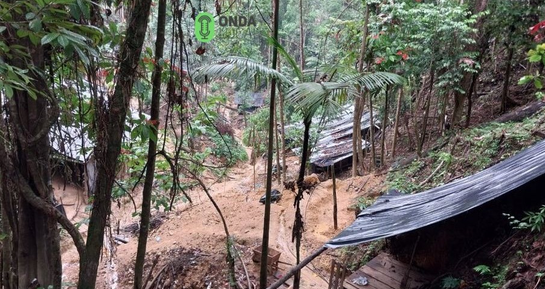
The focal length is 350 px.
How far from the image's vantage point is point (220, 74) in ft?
11.2

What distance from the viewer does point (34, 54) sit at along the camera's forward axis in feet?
9.28

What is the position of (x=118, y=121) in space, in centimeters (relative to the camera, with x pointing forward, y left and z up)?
(240, 104, 16)

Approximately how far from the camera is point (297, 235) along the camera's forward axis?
14.3ft

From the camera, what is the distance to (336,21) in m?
9.37

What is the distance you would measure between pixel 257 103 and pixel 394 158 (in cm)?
1306

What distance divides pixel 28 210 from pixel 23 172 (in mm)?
487

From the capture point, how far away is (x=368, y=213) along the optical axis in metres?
5.12

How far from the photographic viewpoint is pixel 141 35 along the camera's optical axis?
2428 millimetres

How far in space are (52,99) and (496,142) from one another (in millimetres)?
7087

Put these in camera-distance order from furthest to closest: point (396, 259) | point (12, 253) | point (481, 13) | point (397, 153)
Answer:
point (397, 153)
point (481, 13)
point (396, 259)
point (12, 253)

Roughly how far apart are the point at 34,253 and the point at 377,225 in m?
3.69

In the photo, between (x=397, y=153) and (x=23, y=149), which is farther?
(x=397, y=153)

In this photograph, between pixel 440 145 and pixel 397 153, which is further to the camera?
pixel 397 153

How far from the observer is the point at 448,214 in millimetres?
3437

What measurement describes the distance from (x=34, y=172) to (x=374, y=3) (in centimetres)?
779

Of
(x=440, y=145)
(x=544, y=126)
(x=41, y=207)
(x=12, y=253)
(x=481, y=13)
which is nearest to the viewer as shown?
(x=41, y=207)

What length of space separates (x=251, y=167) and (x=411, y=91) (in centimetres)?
816

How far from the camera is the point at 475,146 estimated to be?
23.5 ft

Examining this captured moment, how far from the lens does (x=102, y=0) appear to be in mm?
3285

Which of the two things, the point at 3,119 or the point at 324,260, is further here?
the point at 324,260

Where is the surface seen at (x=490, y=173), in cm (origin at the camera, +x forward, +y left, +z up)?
(432, -268, -36)

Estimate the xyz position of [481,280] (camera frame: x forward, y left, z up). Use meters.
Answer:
(3.62, -2.16, -1.41)
